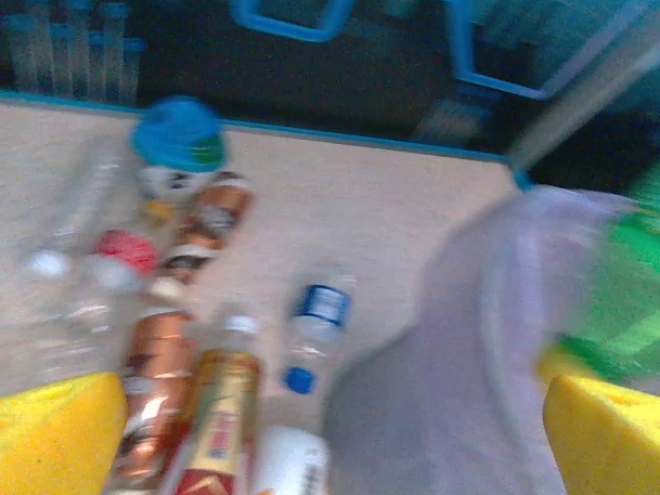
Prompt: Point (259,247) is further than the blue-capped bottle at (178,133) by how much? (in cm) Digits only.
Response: 9.2

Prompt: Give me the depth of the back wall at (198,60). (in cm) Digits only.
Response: 53.9

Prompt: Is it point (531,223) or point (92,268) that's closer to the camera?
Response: point (531,223)

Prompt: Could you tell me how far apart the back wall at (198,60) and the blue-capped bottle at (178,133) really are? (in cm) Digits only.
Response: 15.9

